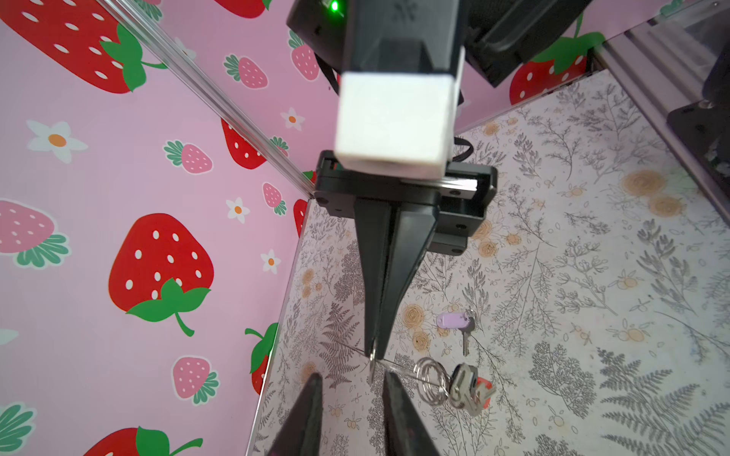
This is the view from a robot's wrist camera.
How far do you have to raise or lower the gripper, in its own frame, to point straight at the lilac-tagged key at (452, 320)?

19.5 centimetres down

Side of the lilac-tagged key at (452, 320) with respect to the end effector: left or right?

Right

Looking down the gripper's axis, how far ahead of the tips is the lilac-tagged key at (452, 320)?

About 23.9 centimetres

